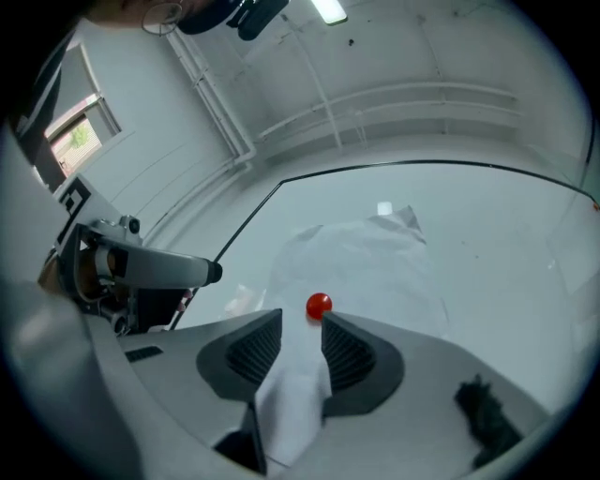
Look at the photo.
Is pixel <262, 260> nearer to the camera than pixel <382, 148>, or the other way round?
Pixel <262, 260>
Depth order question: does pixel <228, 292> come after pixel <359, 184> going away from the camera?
No
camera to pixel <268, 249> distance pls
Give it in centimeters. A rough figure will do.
26 cm
